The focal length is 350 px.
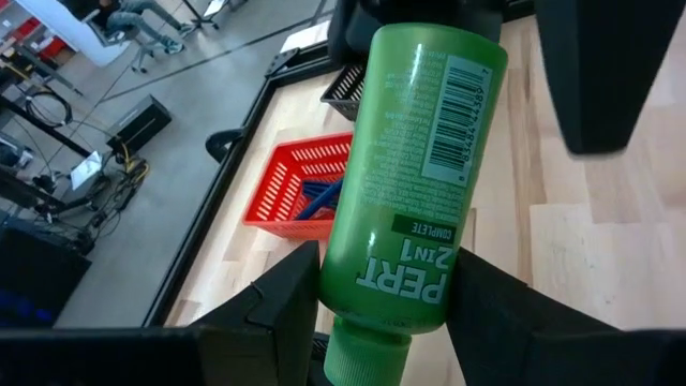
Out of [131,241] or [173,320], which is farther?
[131,241]

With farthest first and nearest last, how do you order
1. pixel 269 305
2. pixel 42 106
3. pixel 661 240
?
pixel 42 106, pixel 661 240, pixel 269 305

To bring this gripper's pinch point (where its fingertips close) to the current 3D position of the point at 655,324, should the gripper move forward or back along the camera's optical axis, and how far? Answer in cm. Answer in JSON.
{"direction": "forward", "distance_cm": 10.6}

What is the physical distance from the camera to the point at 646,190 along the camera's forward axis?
0.26 meters

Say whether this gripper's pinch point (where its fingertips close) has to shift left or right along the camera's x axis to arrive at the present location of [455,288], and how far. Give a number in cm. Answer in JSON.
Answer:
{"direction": "right", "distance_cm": 1.8}

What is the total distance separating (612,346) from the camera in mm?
43

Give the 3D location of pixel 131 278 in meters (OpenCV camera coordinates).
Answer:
(-1.227, 0.468, 1.966)

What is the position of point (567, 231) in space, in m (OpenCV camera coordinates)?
(0.173, 0.027, 0.269)

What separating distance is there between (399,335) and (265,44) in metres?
3.21

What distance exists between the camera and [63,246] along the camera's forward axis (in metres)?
2.21

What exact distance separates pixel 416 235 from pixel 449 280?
1.5 centimetres

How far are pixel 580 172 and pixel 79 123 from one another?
14.398 feet

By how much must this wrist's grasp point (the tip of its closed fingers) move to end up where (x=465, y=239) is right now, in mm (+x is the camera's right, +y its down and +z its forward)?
(95, 19, 197)

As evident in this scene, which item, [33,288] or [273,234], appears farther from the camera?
[33,288]

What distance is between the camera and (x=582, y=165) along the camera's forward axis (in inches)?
11.52

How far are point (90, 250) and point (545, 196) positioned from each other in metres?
2.85

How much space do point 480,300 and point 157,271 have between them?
6.985ft

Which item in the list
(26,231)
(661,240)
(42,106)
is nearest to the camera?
(661,240)

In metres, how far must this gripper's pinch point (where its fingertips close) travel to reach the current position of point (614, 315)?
0.21

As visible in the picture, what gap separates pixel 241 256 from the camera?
0.42 metres

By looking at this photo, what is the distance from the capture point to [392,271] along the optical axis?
0.09 m

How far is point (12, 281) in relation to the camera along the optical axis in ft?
6.45

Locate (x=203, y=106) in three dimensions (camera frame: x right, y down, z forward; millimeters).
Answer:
(-1163, -729, 2811)

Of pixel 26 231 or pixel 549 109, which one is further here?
pixel 26 231

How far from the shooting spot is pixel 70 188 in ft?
9.16

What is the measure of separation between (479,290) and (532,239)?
9.29 inches

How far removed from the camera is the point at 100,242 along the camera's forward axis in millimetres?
2369
